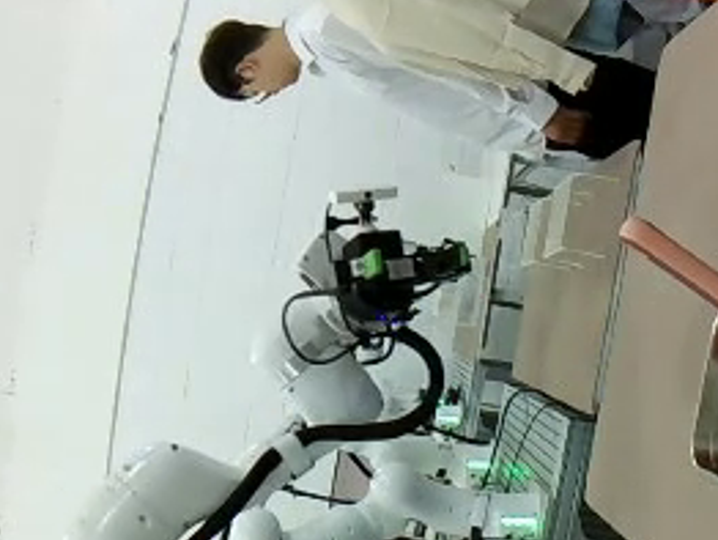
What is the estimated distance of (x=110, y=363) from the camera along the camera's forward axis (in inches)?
179.15

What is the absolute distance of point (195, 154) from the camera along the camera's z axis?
4592mm

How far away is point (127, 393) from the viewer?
4.58 metres

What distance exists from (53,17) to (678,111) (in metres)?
4.02

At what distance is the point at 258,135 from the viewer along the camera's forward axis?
4608 mm

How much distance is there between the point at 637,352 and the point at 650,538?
243 mm

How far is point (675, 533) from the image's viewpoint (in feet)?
2.78

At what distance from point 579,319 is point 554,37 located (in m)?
0.69

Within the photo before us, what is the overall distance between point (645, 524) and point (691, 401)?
0.14 m

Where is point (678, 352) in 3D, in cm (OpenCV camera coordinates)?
(31.4, 7.7, 94.3)

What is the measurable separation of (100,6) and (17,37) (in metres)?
0.42

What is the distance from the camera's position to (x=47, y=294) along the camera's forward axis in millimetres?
4532

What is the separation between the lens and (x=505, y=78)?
188.8 cm

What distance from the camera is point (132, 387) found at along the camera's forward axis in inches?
180.36

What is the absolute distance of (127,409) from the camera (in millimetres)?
4582

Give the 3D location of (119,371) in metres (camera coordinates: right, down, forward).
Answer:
(-1.126, 0.452, 4.558)

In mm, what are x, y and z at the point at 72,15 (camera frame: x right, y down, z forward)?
(-1369, -1237, 4542)
